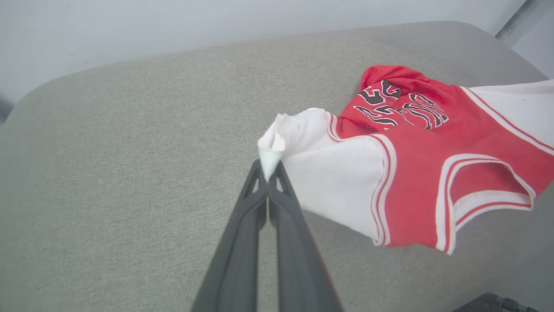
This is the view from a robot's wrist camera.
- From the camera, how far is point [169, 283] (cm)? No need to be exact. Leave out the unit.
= 21
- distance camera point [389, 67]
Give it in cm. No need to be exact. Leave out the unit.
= 32
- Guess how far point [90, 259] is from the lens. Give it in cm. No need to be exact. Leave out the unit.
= 22
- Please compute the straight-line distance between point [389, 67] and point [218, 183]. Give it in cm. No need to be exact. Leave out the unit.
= 31
